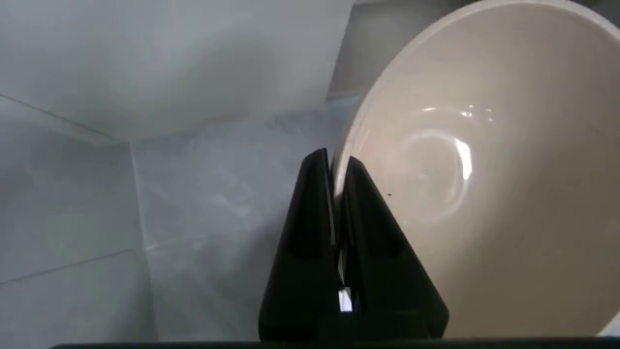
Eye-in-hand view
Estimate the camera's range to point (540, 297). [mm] About 134 mm.
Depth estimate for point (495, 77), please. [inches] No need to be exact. About 6 in.
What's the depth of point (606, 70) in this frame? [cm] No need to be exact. About 12 cm.
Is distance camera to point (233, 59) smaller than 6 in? Nope.
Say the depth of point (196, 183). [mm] About 680 mm.
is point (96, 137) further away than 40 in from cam Nope.
